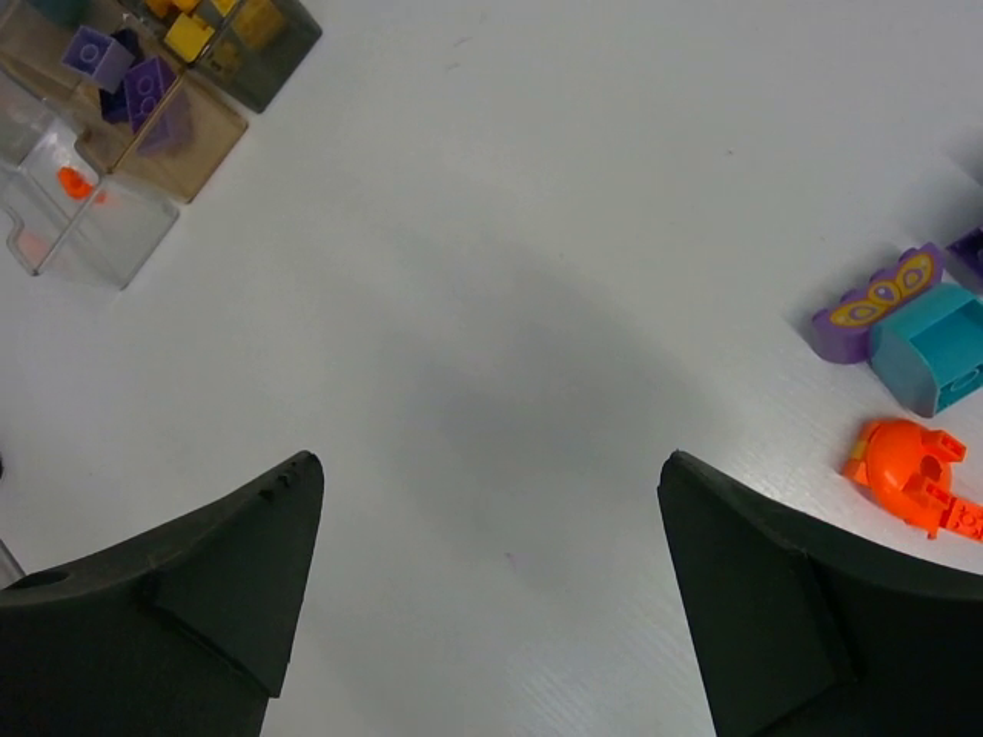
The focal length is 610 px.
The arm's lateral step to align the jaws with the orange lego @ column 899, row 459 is 7 inches right.
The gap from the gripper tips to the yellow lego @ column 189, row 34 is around 16 inches.
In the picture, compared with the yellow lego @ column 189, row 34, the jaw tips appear lower.
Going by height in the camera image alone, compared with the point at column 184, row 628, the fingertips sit higher.
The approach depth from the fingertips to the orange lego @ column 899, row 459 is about 3 inches.
